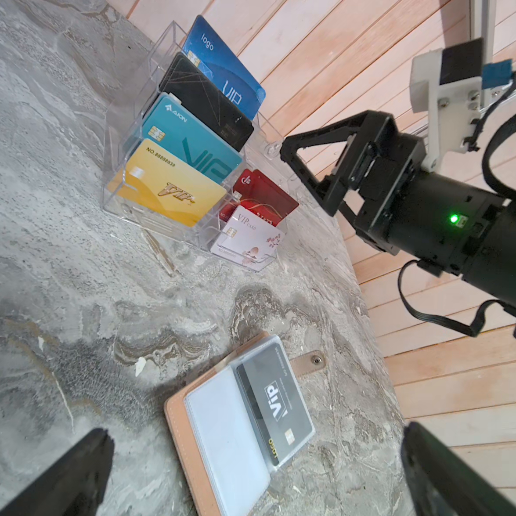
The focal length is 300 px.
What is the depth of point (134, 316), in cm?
21.9
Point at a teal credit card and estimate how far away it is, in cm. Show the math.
Pixel: (173, 127)
Edge pixels: (150, 111), (237, 166)
Size in pixels = √((237 − 150)² + (166 − 111)²) = 103 px
Physical size ≈ 8.0 cm
Depth = focal length × physical size / size in pixels = 300 × 8.0 / 103 = 23.3 cm
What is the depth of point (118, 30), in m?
0.33
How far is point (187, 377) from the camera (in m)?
0.24
